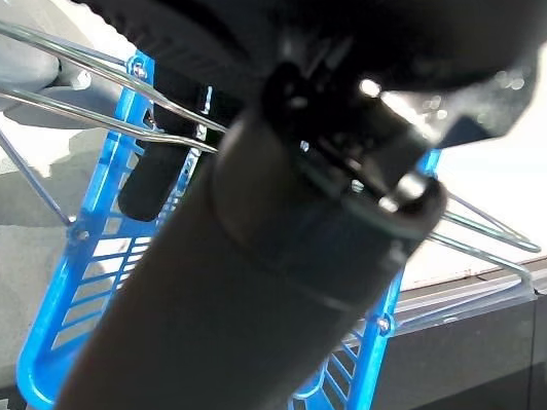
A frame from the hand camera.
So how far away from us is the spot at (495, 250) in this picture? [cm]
About 67.3 cm
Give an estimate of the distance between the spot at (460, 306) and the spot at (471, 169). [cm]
About 30.6 cm
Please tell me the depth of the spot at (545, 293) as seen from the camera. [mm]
About 539 mm
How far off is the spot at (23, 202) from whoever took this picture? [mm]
About 485 mm
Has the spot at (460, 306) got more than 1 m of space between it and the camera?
No
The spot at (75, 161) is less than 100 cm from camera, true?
Yes
